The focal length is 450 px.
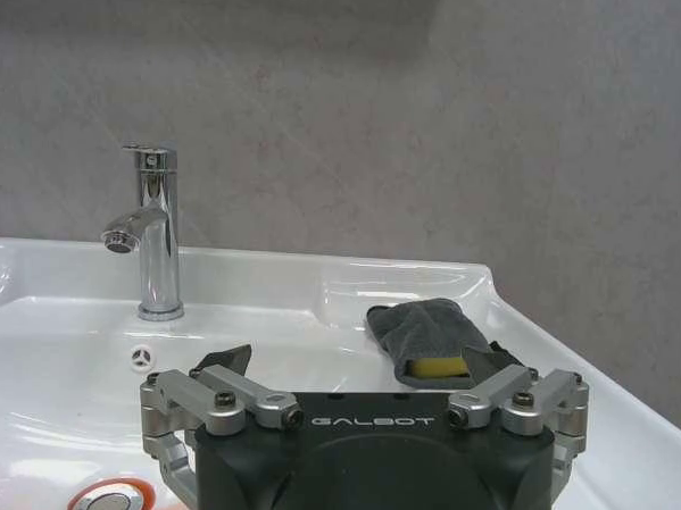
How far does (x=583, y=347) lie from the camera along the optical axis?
2.109ft

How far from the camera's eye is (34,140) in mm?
529

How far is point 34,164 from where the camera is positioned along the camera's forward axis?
535 millimetres

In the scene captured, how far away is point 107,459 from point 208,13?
19.76 inches

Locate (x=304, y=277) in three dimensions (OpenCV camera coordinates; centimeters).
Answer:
(-4.7, 2.8, 56.2)

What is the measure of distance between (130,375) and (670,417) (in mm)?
763

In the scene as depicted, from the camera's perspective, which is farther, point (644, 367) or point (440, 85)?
point (644, 367)

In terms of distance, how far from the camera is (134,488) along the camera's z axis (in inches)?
16.37

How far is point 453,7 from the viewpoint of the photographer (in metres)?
0.533

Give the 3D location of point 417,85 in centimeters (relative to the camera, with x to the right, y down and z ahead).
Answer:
(9.6, -21.1, 55.0)

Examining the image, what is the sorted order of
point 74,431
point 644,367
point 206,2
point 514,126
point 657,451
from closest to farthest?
point 657,451
point 74,431
point 206,2
point 514,126
point 644,367

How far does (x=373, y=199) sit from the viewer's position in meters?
0.576

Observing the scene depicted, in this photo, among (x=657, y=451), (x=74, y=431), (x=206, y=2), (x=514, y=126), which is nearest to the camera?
(x=657, y=451)

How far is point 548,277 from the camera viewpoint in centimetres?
61.7

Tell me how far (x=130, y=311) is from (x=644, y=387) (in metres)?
0.728

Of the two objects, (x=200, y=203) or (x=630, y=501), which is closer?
(x=630, y=501)

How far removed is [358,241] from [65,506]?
41.2cm

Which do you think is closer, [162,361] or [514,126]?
[162,361]

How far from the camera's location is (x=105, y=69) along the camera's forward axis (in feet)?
1.701

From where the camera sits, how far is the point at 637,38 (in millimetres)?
557

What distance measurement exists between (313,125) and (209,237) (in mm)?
195

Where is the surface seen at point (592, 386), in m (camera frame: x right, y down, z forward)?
(0.196, 0.103, 0.346)

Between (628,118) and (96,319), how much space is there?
0.704 metres
